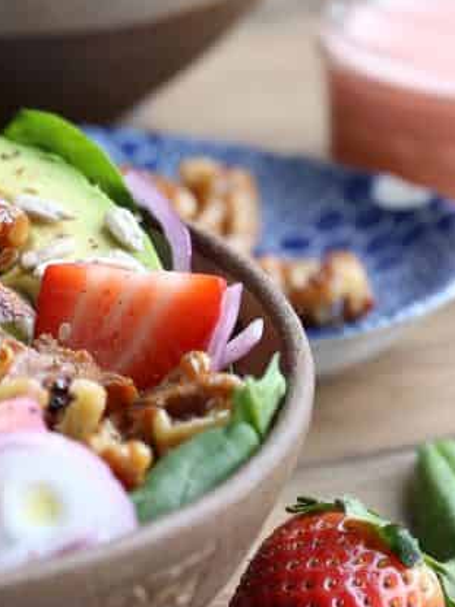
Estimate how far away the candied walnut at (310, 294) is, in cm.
76.3
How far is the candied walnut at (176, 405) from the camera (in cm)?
62.9
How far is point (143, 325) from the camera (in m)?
0.648
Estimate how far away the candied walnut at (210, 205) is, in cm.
80.0
